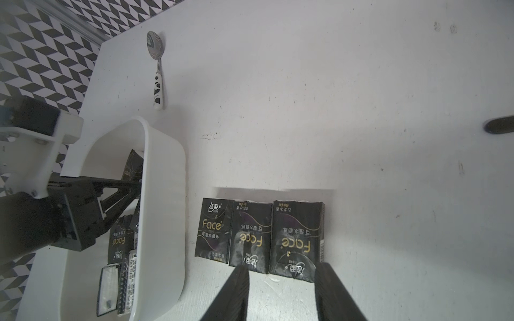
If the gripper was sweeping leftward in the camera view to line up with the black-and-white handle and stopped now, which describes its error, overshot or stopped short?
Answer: stopped short
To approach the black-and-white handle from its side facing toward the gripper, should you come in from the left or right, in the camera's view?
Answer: right
